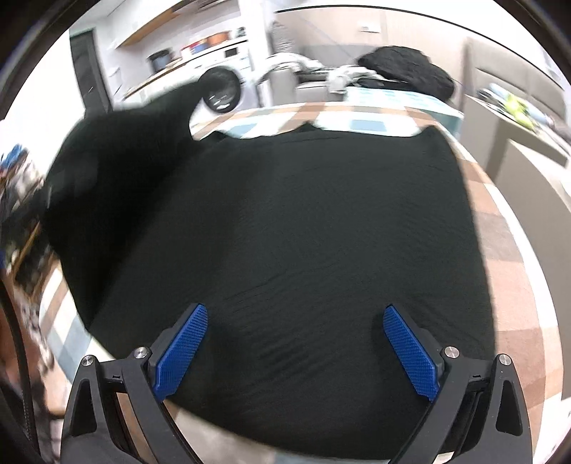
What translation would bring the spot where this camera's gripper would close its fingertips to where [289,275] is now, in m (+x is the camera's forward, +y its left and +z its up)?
(0.012, 0.003, 0.018)

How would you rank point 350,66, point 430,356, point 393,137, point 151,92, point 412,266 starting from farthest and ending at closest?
point 151,92 → point 350,66 → point 393,137 → point 412,266 → point 430,356

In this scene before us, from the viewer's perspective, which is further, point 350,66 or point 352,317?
point 350,66

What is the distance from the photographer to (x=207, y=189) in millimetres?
231

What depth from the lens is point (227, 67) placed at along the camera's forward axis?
1485 millimetres

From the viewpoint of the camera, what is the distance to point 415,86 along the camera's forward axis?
3.489 feet

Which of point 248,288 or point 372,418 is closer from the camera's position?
point 372,418

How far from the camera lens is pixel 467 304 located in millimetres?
101

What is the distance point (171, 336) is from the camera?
79 millimetres

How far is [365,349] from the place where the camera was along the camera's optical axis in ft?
0.335

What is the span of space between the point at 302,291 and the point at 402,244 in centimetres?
7.8

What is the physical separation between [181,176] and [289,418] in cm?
30.8

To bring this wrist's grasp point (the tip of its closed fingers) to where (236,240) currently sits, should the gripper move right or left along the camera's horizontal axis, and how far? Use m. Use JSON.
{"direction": "left", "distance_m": 0.046}

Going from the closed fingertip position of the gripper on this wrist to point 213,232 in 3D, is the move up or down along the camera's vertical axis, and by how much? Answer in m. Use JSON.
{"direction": "up", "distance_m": 0.050}

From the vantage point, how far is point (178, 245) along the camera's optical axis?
0.589 ft

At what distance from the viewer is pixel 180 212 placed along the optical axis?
21.3cm

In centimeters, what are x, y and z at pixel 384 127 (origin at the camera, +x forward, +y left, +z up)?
(32.5, -16.5, 21.7)

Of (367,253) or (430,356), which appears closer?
(430,356)

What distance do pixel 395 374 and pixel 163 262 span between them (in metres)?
0.195

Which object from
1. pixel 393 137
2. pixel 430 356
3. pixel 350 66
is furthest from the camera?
pixel 350 66

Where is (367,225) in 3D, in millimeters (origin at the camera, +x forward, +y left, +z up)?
(158, -57, 17)

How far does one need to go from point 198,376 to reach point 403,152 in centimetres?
28.9

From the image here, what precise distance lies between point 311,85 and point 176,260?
1858 millimetres

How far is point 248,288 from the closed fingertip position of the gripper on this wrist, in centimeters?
3.3

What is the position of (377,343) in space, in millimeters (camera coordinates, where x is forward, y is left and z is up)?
(103, -45, -52)

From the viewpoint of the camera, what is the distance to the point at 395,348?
0.090 metres

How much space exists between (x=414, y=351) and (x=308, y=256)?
0.094m
